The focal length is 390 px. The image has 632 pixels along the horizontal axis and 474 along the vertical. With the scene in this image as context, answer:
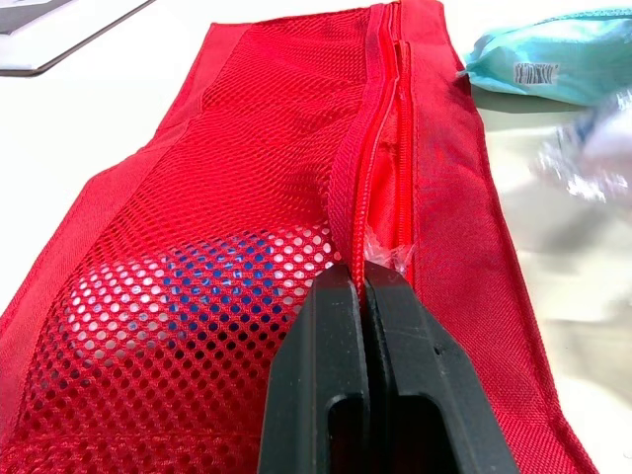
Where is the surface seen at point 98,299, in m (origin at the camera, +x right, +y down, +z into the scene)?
(-0.064, 0.018, 0.113)

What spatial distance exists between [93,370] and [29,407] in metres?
0.017

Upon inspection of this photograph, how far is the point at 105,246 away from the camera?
13.1 centimetres

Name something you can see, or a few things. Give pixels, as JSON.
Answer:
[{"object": "mesh", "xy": [198, 286]}]

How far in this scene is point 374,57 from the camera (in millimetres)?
196

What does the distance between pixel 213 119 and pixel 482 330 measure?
0.144 m

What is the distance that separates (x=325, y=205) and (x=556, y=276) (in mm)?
75

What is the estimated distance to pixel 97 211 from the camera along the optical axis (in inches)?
6.16

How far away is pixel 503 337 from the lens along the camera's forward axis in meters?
0.112

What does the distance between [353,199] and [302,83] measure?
0.111m

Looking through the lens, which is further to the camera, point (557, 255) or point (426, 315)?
point (557, 255)

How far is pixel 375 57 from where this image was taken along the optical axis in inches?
7.71

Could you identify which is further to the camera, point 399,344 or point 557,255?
point 557,255

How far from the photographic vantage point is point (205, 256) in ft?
0.382

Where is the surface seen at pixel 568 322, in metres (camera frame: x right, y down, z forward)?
(0.071, 0.024, 0.110)

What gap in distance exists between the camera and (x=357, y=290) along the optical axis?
7.5cm

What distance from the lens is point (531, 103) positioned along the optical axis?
0.188 metres

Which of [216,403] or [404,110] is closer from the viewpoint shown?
[216,403]
